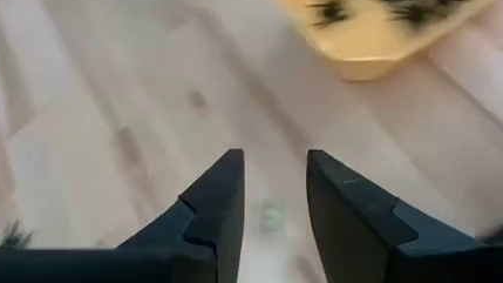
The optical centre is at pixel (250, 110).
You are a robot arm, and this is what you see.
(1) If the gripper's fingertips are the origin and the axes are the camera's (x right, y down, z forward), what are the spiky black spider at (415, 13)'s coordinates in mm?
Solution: (103, -81, 147)
